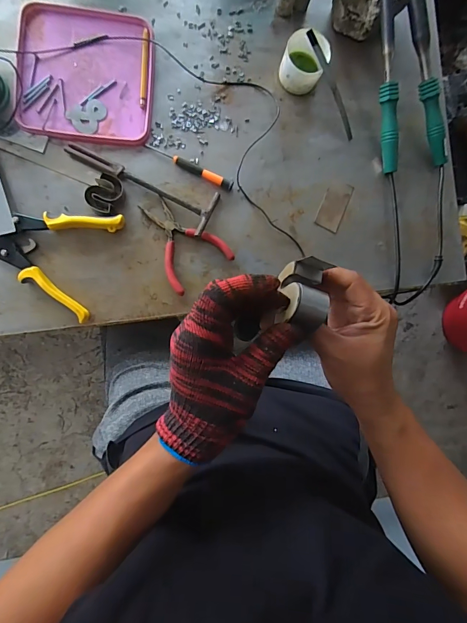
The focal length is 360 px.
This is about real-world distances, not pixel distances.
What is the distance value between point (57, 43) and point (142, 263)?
0.338m

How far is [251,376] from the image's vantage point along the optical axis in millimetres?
274

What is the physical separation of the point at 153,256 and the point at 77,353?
85.7 centimetres

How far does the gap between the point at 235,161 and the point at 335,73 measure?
237 mm

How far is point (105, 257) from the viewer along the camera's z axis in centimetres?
52.3

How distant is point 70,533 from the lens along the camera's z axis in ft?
0.961

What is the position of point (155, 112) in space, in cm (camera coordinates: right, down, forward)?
(-11.7, -29.8, 53.7)

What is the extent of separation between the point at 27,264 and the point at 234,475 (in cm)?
39.6

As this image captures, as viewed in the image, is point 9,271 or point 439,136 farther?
point 439,136

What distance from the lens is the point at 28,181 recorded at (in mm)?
512

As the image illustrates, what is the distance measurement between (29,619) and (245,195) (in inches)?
20.76

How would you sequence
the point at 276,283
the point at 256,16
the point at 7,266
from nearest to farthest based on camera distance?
the point at 276,283
the point at 7,266
the point at 256,16

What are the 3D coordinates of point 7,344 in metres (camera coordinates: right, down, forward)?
(-0.757, 0.110, 1.201)

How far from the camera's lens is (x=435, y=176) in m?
0.589

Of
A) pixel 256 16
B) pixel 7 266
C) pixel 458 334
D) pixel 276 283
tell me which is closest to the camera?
pixel 276 283

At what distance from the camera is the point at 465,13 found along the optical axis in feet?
4.166

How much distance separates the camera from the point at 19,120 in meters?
0.507

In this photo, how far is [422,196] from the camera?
591 mm

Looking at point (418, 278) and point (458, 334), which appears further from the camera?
point (458, 334)

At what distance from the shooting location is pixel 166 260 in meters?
0.528

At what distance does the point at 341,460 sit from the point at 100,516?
0.310 meters

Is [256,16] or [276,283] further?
[256,16]

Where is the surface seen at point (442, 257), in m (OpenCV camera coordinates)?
(0.339, -0.088, 0.581)
